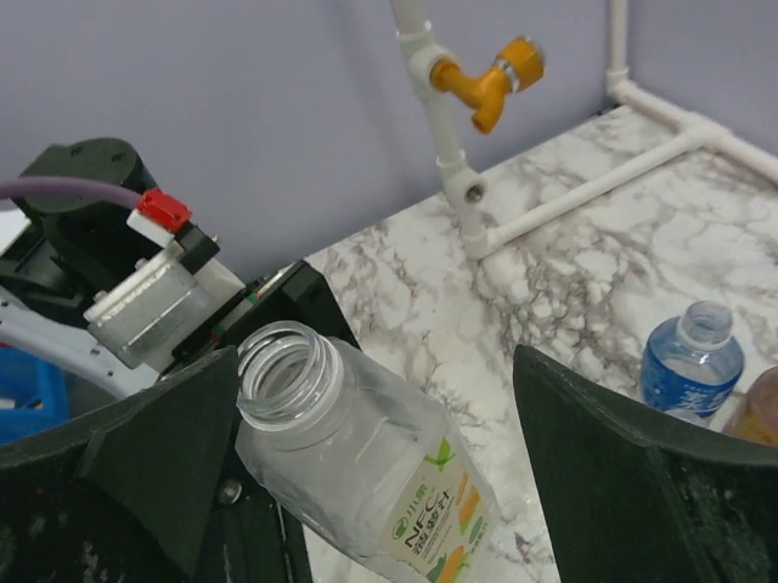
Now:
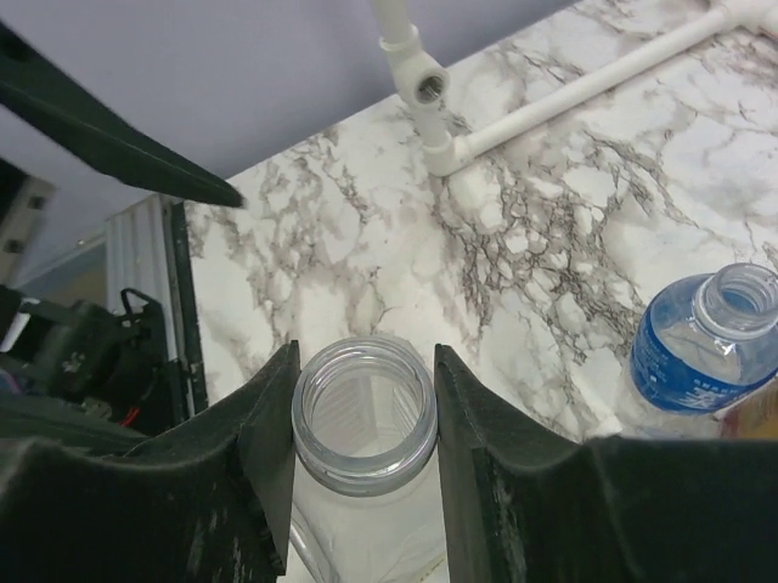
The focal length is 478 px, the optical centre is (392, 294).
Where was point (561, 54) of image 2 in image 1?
[566, 166]
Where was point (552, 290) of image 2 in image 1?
[573, 346]
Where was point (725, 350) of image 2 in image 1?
[701, 360]
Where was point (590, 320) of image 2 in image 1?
[606, 367]
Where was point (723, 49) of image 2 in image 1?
[691, 163]
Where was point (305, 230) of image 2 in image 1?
[365, 302]
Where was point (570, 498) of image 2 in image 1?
on the gripper
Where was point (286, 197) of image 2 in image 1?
[346, 276]
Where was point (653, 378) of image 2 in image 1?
[657, 390]
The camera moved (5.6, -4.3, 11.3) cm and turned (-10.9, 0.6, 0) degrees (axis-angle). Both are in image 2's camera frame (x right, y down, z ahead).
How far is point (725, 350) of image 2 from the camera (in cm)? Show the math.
Match in image 1: (701, 360)
Lens distortion: small
Without the rotation = (701, 360) rotated by (10.9, -0.6, 0) degrees = (692, 268)
Shift in y = 268 - 350 = -82 px
Pixels from centre = 268 - 294 = -26 px
Depth = (focal length * move down - pixels from centre * move ahead) / shift = (478 * (-4.3) - (-26) * 11.3) / (-82) = (-2055.4 - (-293.8)) / (-82) = -1761.6 / (-82) = 21.5 cm
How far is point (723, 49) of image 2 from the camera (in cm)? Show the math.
Match in image 1: (691, 163)
Lens distortion: small
Without the rotation = (691, 163) rotated by (10.9, -0.6, 0) degrees = (706, 60)
Shift in x = 706 - 723 = -17 px
Pixels from centre = 706 - 392 = 314 px
Depth = (focal length * move right - pixels from centre * move ahead) / shift = (478 * 5.6 - 314 * 11.3) / (-17) = (2676.8 - 3548.2) / (-17) = -871.4 / (-17) = 51.3 cm
